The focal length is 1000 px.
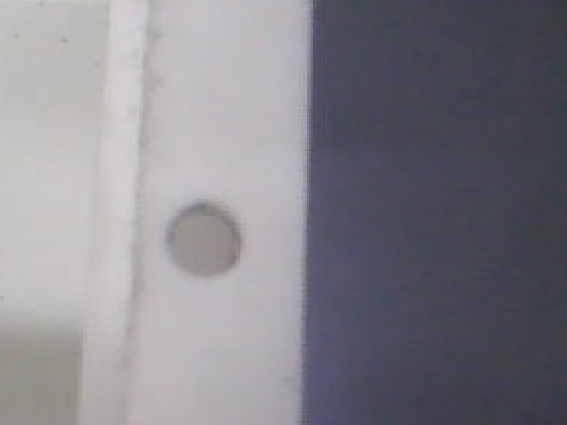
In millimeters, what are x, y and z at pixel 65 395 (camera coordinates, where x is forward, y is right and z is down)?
(459, -101, 86)

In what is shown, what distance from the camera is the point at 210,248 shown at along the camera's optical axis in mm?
85

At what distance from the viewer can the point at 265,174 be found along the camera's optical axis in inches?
3.40

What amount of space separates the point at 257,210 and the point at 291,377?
14 mm

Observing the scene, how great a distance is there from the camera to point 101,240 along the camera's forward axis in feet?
0.288

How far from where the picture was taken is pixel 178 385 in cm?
8.2

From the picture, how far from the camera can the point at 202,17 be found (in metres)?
0.091

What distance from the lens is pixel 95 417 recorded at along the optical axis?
0.280 feet

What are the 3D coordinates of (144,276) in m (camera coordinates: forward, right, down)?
(0.084, -0.012, 0.005)

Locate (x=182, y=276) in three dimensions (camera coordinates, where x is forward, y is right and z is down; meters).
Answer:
(0.084, -0.008, 0.005)

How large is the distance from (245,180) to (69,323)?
0.416 meters

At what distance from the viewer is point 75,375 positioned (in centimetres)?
46.9

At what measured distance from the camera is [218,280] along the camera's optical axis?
0.085m

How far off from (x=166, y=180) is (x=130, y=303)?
0.011 m

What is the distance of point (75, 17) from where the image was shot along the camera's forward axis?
1.897 feet
